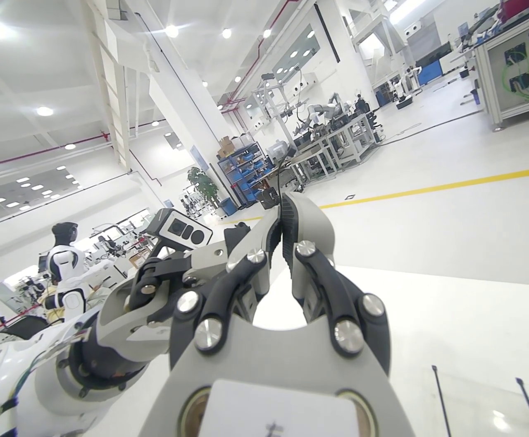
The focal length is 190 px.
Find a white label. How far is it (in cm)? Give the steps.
Pixel: (239, 409)
Opposite edges: (206, 408), (355, 408)
Span in the image = 355 - 206 = 149 px
Actual span: about 3.4 cm
Distance = focal length * actual span / span in the image = 190 * 3.4 / 149 = 4.3 cm
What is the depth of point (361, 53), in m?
5.175
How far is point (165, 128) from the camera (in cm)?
629.2
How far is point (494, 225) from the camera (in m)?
1.134
